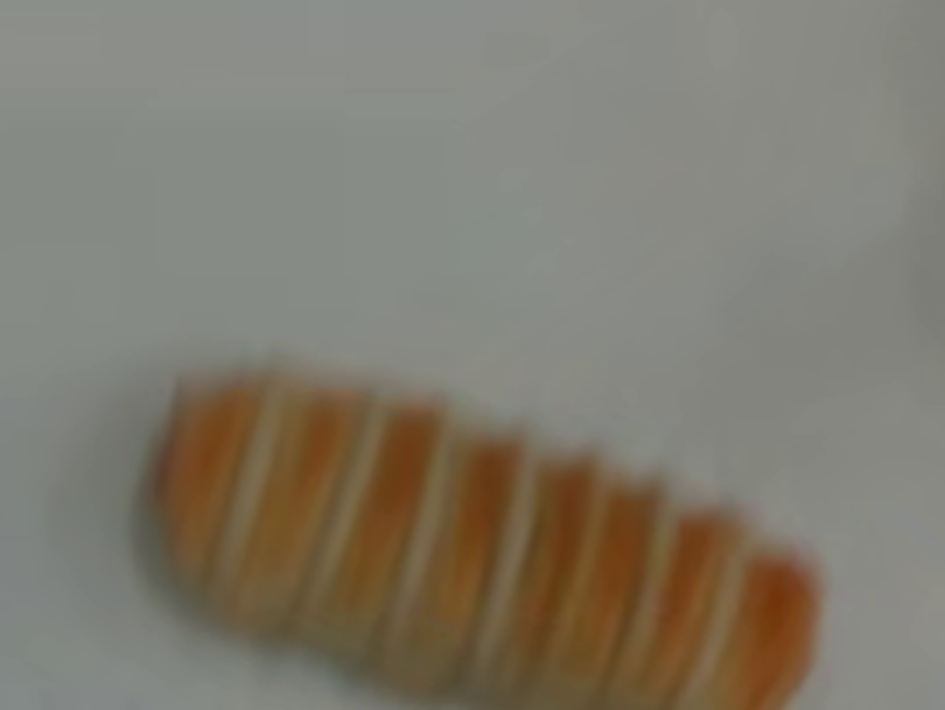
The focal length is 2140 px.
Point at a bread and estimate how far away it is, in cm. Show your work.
Location: (435, 554)
Edge pixels: (160, 457), (802, 675)
Size in pixels = √((802 − 160)² + (675 − 457)²) = 678 px
Physical size ≈ 13.3 cm
Distance from the camera = focal length × physical size ÷ size in pixels = 2140 × 13.3 ÷ 678 = 42.0 cm
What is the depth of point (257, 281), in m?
0.469
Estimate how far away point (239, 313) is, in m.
0.464
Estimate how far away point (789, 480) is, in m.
0.474
